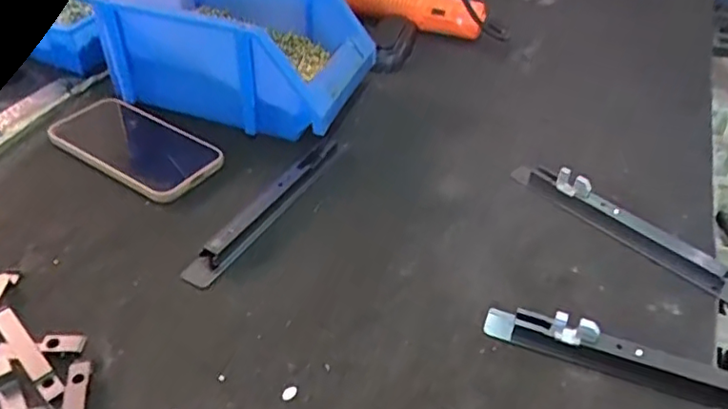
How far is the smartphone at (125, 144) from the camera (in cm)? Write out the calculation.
Edge pixels: (68, 115), (201, 182)
True size across the view: about 13.8 cm
Size in pixels = sqrt((201 - 68)^2 + (182 - 115)^2) = 149 px
Focal length: about 600 px
Distance = focal length * true size / size in pixels = 600 * 13.8 / 149 = 55.6 cm
